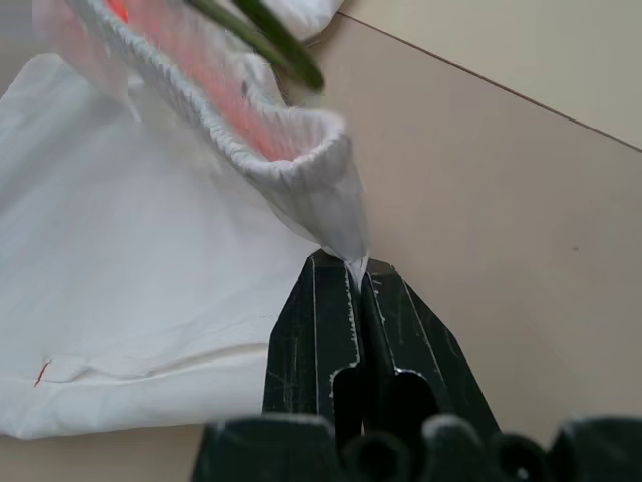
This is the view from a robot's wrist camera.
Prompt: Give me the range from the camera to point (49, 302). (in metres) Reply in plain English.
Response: The depth of point (49, 302) is 0.191 m.

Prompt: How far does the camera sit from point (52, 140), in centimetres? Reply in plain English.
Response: From the lens, point (52, 140) is about 24.1 cm away.

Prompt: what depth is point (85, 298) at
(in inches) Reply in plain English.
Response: The z-distance from the camera to point (85, 298) is 7.5 in.

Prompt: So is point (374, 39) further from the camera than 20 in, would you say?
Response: No

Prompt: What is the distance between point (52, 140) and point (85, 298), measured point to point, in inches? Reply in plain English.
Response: From point (52, 140) to point (85, 298) it is 4.5 in.

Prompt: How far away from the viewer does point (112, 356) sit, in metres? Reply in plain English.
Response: Seen from the camera, point (112, 356) lies at a depth of 0.170 m.

